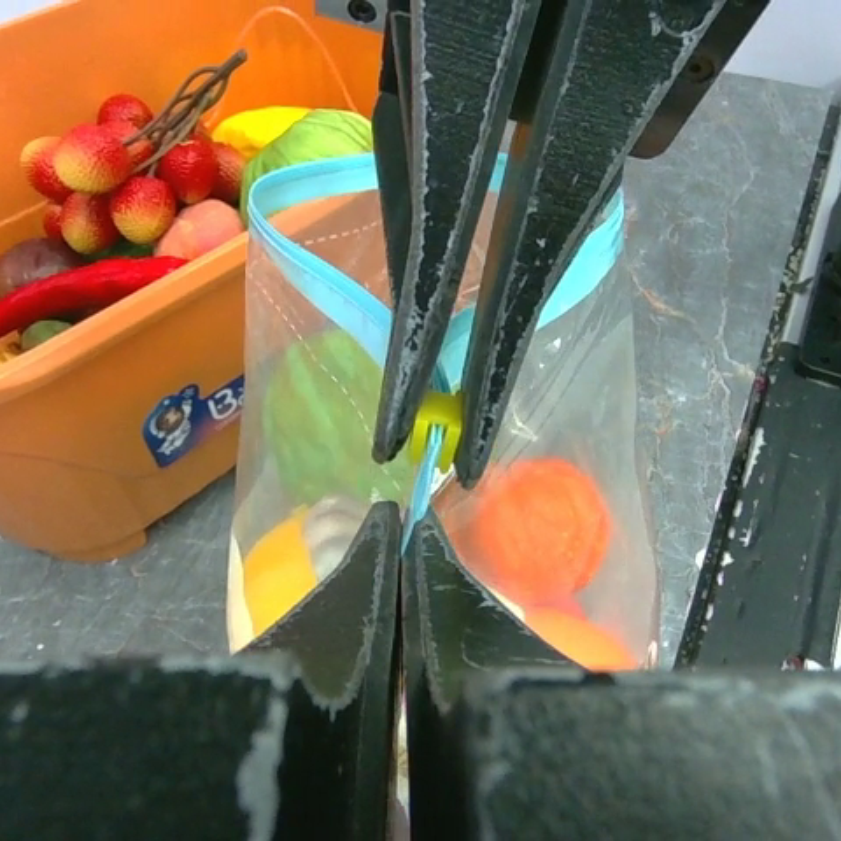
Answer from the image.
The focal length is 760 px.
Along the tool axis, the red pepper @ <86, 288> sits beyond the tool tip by 26 centimeters.
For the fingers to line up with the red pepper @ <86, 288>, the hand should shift 18 centimeters left.
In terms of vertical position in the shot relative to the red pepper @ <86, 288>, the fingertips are further down.
